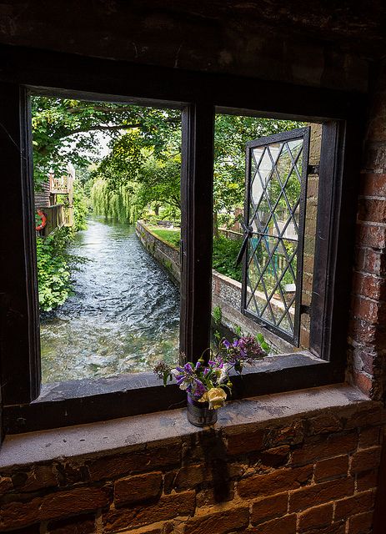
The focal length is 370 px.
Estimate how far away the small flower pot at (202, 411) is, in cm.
137.4
